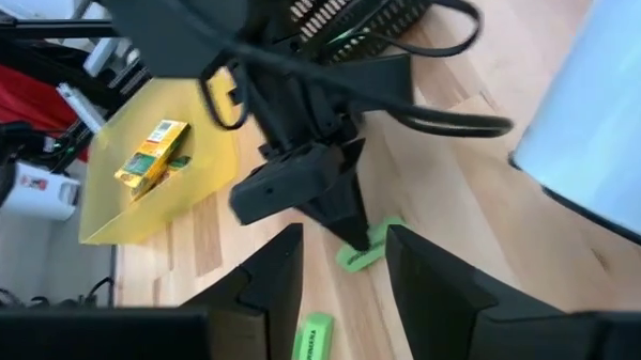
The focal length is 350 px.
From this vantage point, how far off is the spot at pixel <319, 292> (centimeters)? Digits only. 30.0
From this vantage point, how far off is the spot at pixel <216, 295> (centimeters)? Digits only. 6.2
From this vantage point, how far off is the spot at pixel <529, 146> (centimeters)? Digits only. 13.5
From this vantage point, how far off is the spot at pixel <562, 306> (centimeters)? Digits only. 20.4
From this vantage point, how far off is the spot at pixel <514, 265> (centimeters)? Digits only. 22.3
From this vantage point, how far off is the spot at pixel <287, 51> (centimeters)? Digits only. 21.0
